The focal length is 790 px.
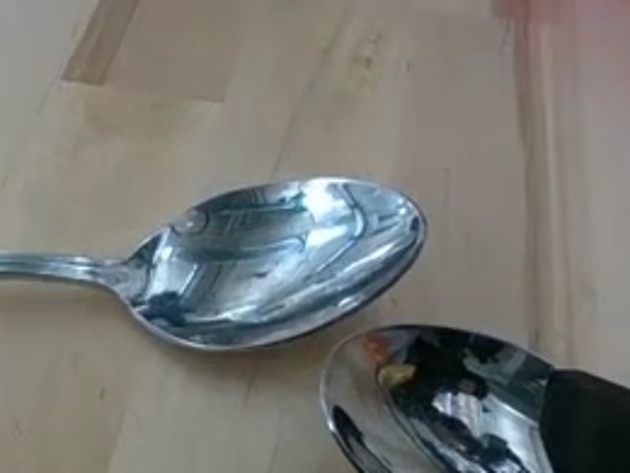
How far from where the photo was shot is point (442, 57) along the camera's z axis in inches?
8.49

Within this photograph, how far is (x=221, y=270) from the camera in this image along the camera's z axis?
153 mm

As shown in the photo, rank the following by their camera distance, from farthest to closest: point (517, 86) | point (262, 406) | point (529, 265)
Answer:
point (517, 86) > point (529, 265) > point (262, 406)

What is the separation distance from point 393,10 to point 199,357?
12.1 centimetres

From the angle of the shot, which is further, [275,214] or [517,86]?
[517,86]

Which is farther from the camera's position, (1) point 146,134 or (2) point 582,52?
(2) point 582,52

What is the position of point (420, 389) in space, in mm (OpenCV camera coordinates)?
(18, 26, 138)

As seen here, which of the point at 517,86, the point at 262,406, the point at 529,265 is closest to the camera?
the point at 262,406

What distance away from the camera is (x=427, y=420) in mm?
135

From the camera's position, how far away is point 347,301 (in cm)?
14.9

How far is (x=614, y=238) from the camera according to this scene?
182 millimetres

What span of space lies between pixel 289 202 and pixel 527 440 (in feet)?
0.200

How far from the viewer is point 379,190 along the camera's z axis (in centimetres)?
15.5

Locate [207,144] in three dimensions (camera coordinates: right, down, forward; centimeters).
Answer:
(-2.7, -2.2, 19.1)

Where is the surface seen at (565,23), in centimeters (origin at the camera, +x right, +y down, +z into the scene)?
(6.7, -5.8, 22.8)

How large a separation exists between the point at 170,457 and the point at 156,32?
0.123 metres

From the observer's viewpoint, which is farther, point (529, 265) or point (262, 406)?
point (529, 265)

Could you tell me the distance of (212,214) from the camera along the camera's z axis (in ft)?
0.526

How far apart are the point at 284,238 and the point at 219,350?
0.082 ft

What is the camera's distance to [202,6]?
0.223m

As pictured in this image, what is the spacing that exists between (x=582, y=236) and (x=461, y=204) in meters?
0.026

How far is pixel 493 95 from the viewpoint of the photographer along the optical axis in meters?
0.208

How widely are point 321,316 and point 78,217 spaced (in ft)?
0.208
